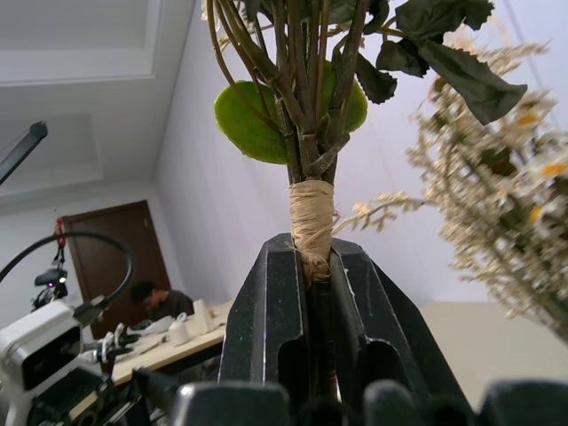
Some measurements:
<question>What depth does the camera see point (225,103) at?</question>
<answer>10.0 cm or so.</answer>
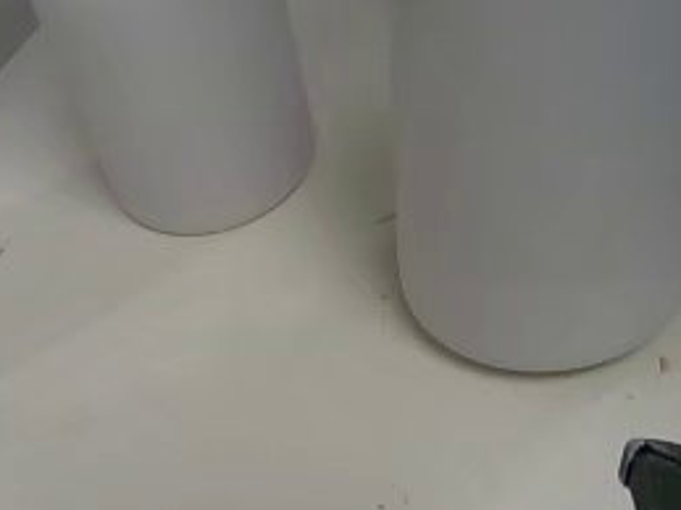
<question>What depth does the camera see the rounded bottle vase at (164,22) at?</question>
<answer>29.9 cm or so.</answer>
